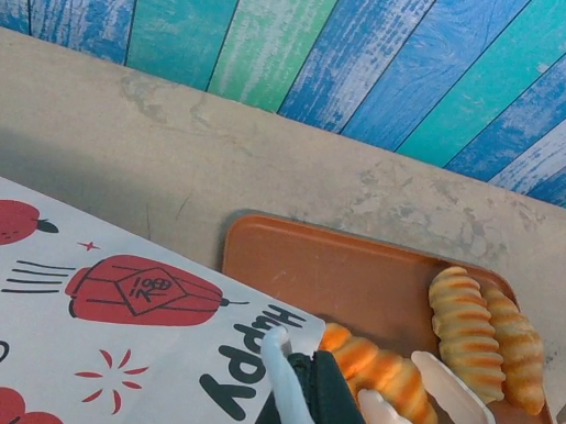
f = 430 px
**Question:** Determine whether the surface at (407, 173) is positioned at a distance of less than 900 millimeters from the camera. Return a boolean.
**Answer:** true

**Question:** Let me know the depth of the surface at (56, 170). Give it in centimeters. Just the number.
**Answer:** 38.5

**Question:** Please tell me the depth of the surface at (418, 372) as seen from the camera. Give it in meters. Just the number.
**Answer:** 0.360

